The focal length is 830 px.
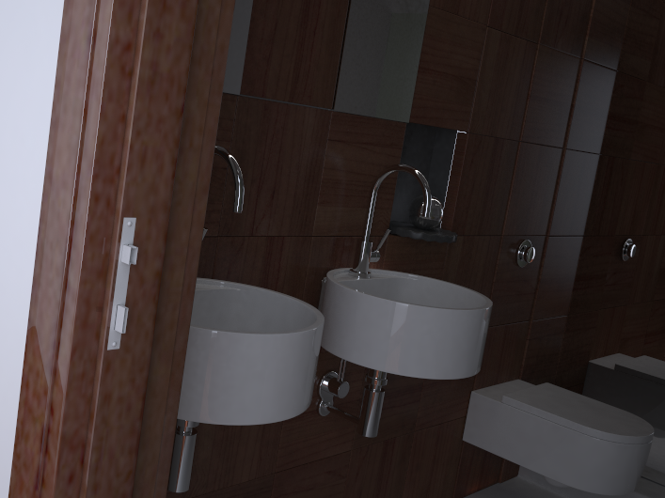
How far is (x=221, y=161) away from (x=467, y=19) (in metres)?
0.99

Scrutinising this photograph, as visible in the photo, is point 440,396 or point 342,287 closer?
point 342,287

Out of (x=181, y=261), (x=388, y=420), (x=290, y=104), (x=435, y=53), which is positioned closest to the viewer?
(x=181, y=261)

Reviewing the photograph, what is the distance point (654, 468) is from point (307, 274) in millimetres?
1754

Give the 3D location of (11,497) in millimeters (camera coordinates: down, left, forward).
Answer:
(267, 344, 886)

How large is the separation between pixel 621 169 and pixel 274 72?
178cm

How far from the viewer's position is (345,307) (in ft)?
6.45

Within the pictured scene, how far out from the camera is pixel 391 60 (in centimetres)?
217

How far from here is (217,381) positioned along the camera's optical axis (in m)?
1.43

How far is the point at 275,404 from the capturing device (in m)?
1.49

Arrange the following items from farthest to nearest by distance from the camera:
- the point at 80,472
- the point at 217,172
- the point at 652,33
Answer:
the point at 652,33 → the point at 217,172 → the point at 80,472

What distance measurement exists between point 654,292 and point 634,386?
1.18 feet

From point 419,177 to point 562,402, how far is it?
3.87 feet

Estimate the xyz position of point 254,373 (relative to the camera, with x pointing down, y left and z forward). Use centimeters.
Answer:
(22, 14, 145)

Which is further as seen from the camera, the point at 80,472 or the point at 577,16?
the point at 577,16

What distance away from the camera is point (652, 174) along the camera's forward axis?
3.11m

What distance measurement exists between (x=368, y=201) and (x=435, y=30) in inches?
21.0

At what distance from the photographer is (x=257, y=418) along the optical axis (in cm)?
147

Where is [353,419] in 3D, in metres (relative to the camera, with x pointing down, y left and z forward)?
(0.45, -0.05, 2.21)

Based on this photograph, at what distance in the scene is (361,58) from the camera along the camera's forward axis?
2084 mm

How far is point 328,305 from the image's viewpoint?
2026mm

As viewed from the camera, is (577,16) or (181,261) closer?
(181,261)

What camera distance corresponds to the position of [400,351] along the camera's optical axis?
1.91 meters
